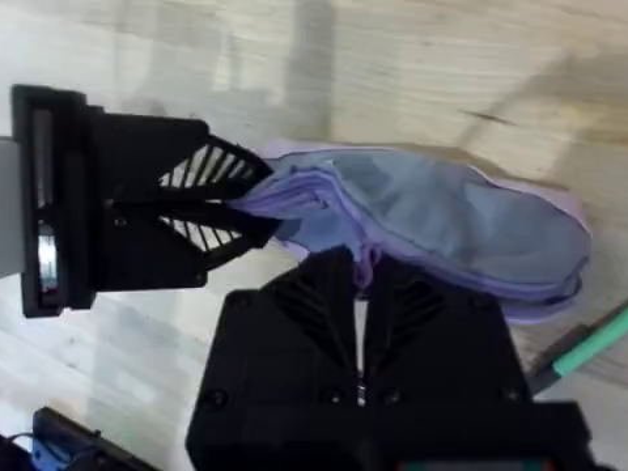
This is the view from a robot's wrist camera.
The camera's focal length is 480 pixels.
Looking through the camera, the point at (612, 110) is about 248 millimetres away.
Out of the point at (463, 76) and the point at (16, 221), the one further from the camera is the point at (463, 76).
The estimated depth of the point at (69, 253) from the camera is 224 millimetres.
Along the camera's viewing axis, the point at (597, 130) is 253 millimetres out.
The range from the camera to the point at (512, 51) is 265 millimetres.
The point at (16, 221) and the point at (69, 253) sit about 24 millimetres from each other.
